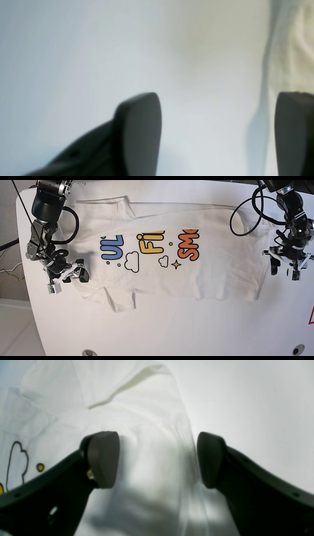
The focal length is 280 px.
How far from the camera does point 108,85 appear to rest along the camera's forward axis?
246mm

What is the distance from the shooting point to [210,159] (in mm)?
186

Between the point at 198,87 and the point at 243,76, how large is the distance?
34mm

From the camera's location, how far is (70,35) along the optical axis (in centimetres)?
28.2

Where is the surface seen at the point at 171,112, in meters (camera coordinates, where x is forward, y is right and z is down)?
(0.212, 0.011, 0.019)

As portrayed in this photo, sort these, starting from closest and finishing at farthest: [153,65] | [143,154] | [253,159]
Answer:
1. [143,154]
2. [253,159]
3. [153,65]

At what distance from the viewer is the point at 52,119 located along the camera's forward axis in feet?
0.849

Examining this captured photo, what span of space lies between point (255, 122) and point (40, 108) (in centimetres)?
18.6

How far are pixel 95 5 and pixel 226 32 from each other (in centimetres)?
12.8

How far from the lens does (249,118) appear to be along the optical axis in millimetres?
184

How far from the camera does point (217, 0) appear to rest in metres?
0.227

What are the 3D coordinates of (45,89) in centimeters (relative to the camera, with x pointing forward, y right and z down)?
(27.4, -9.3, 0.3)

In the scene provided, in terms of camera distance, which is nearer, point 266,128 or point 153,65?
point 266,128

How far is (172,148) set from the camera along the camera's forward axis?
0.662ft

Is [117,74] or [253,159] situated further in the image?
[117,74]

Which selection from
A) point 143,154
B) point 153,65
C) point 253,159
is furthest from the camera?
point 153,65

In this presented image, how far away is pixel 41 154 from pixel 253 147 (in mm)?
175

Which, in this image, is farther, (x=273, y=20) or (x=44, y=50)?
(x=44, y=50)

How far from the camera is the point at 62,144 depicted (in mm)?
245

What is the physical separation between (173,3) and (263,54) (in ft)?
0.297

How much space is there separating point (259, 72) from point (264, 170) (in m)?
0.070

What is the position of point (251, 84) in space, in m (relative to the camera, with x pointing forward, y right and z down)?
(0.192, 0.067, -0.003)

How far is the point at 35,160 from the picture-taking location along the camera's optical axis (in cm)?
25.2
